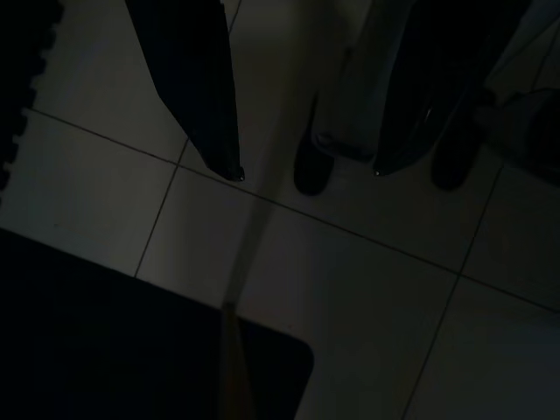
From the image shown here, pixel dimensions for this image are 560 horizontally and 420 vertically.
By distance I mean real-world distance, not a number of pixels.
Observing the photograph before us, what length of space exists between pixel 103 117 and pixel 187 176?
0.20m

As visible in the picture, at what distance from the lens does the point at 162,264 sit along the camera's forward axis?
2.176 ft

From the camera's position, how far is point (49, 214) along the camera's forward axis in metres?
0.66

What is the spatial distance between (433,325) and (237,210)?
438 mm

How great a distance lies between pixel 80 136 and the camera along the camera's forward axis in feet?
2.16

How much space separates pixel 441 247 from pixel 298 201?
0.29m

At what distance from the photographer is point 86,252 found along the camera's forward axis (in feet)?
2.16

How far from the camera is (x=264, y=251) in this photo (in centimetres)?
66.4

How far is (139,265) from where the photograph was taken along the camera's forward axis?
0.66 metres

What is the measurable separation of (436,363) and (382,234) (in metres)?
0.27

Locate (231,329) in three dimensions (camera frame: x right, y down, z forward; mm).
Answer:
(-82, 190, 575)

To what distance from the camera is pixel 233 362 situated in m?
0.48

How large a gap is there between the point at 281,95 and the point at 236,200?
0.21m

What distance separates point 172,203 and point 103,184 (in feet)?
0.45

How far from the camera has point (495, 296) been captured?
66.8cm

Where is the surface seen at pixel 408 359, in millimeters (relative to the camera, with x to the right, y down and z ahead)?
(246, 281, 671)

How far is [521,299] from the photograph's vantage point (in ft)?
2.19

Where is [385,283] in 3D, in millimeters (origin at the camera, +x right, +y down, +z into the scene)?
(200, 132, 667)
